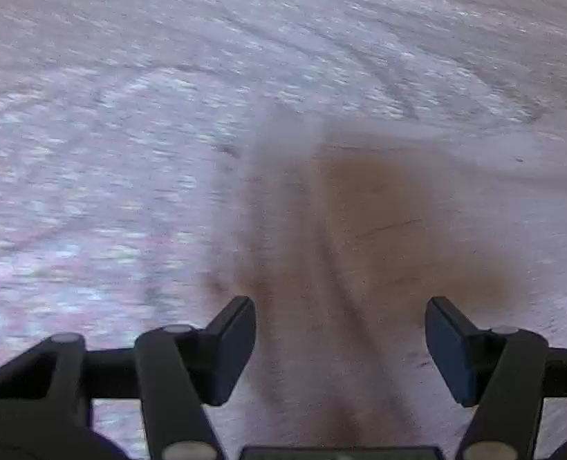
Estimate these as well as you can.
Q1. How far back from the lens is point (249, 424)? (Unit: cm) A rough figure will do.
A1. About 19 cm.

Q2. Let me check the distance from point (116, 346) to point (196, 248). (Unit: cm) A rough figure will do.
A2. That's roughly 6 cm.

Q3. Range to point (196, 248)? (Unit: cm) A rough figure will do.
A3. About 25 cm.

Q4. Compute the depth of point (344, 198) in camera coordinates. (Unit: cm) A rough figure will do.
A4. It's roughly 28 cm from the lens.

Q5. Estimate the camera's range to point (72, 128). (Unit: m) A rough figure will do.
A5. 0.29 m or so.

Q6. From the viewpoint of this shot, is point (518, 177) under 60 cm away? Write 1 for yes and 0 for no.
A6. 1

